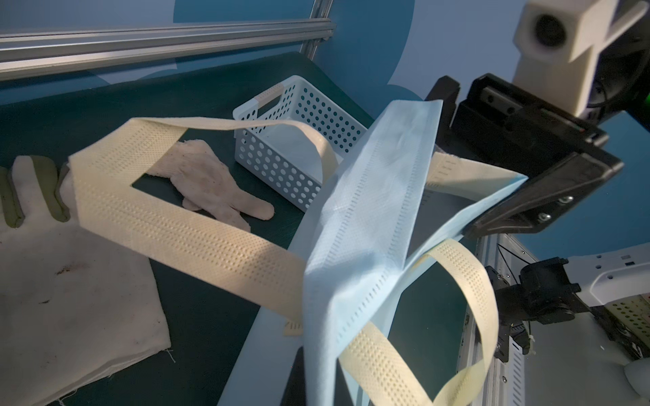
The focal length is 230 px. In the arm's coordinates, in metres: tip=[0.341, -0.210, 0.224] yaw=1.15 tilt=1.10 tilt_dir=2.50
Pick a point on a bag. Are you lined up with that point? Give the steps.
Bag: at (350, 269)
Spot straight below the gripper: (321, 350)
Error right in the picture ≈ -0.001 m
Error up in the picture ≈ 0.022 m
Picture right, in the arm's axes = (cos(yaw), sin(yaw)) = (cos(1.15), sin(1.15)) = (0.408, 0.913)
Picture up, in the arm's axes = (-sin(yaw), cos(yaw)) = (-0.913, 0.408)
Move = error right * picture right + error up * picture up = -0.001 * (0.408, 0.913) + 0.022 * (-0.913, 0.408) = (-0.020, 0.008) m
Goal = tip + move = (0.341, -0.210) + (-0.020, 0.008) = (0.321, -0.202) m
Distance to move = sqrt((-0.020)^2 + 0.008^2) = 0.022 m
Lined up (within 0.02 m)? 0.022 >= 0.02, so no
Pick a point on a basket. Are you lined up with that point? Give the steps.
Basket: at (276, 153)
Spot straight below the gripper: (321, 350)
Error right in the picture ≈ -0.014 m
Error up in the picture ≈ 0.251 m
Picture right, in the arm's axes = (cos(yaw), sin(yaw)) = (cos(1.15), sin(1.15)) = (0.408, 0.913)
Picture up, in the arm's axes = (-sin(yaw), cos(yaw)) = (-0.913, 0.408)
Move = error right * picture right + error up * picture up = -0.014 * (0.408, 0.913) + 0.251 * (-0.913, 0.408) = (-0.235, 0.090) m
Goal = tip + move = (0.341, -0.210) + (-0.235, 0.090) = (0.106, -0.120) m
Distance to move = sqrt((-0.235)^2 + 0.090^2) = 0.252 m
Lined up (within 0.02 m)? 0.252 >= 0.02, so no
